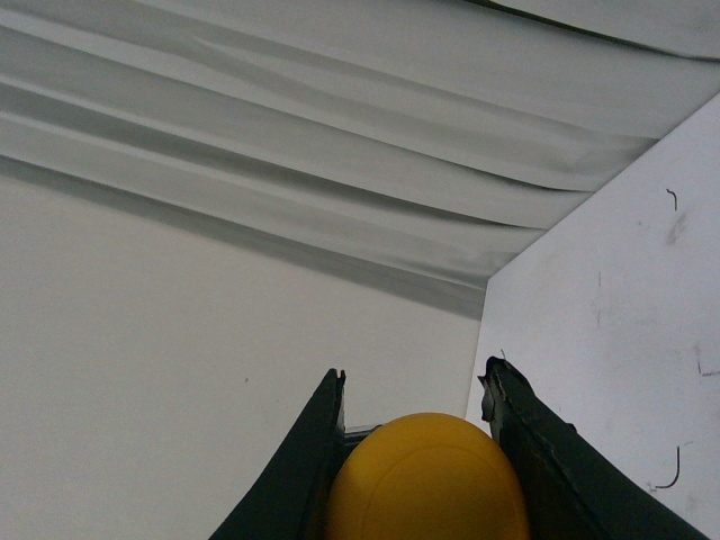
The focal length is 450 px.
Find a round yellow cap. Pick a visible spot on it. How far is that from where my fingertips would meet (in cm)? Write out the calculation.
Where the fingertips would meet: pixel (395, 375), depth ≈ 10.0 cm
Round yellow cap: pixel (428, 483), depth ≈ 7.3 cm
Ahead = object depth − fingertip depth = 7.3 − 10.0 = -2.7 cm
Right of the fingertips ≈ 0.3 cm
Down from the fingertips ≈ 1.2 cm
Distance = √(ahead² + right² + down²) = √((-2.7)² + 0.3² + 1.2²) = 3.0 cm
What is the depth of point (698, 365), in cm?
37.4
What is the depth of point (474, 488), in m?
0.074
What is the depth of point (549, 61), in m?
0.411
